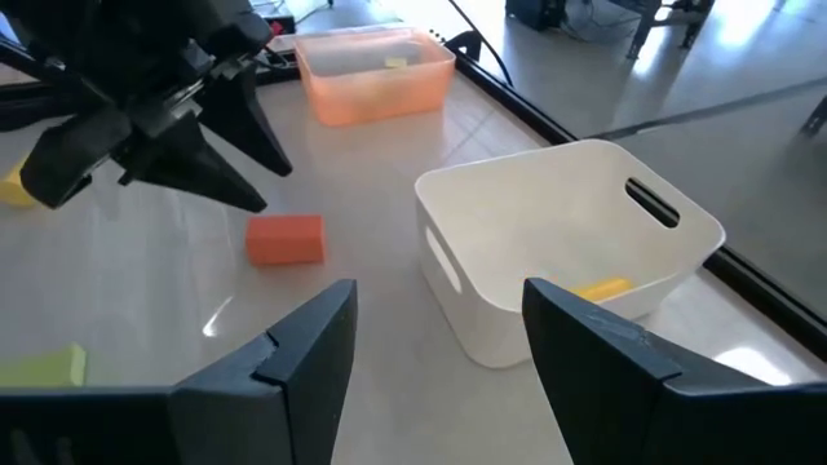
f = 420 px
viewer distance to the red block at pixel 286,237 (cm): 33.2
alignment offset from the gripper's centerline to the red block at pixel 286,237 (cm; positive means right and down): -10.9, 6.7
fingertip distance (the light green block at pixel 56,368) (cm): 29.0
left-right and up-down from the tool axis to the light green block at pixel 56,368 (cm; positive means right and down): -23.5, 12.0
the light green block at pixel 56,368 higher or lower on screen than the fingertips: lower
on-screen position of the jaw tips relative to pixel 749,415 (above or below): above
